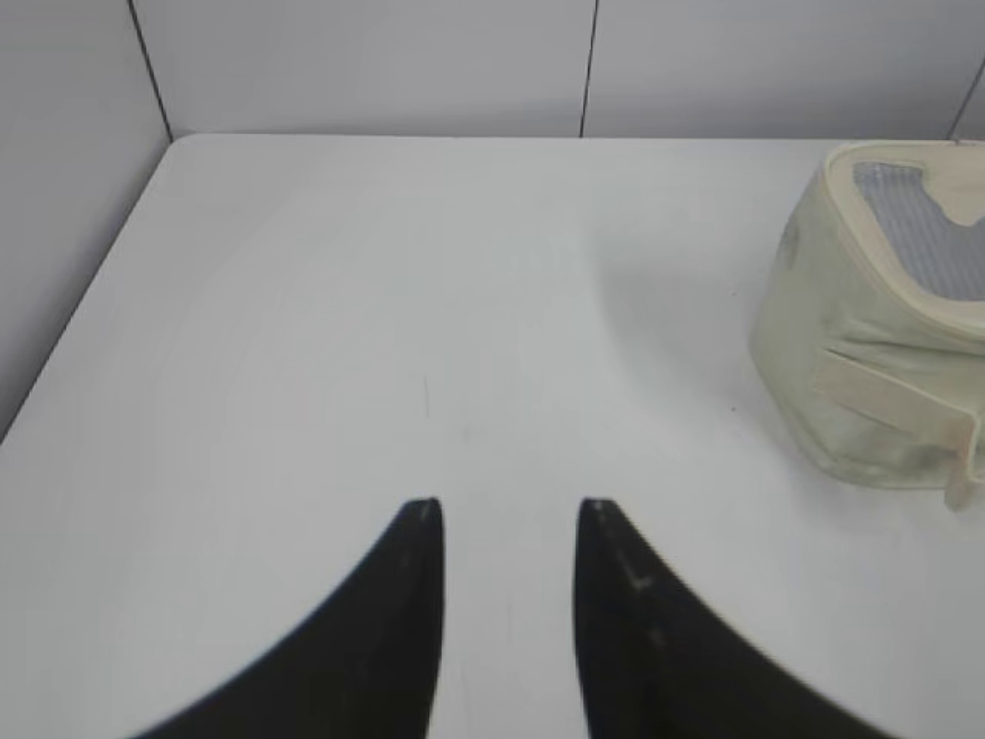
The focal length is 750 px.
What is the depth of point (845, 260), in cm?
38.3
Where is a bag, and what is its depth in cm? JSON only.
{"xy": [878, 316], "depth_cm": 37.1}
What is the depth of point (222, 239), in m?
0.595
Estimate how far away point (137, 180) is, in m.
0.657
